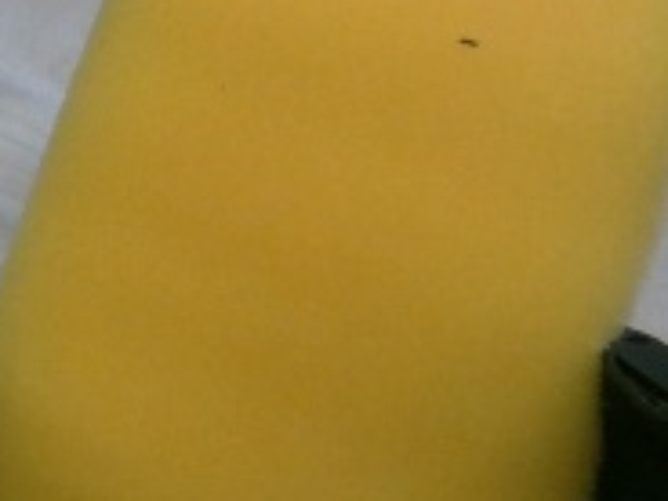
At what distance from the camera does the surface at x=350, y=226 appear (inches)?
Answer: 3.5 inches.
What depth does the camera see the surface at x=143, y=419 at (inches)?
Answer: 3.2 inches.
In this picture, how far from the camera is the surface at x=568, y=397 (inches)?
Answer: 3.5 inches.
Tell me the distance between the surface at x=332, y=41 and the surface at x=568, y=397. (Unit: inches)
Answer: 1.9 inches.
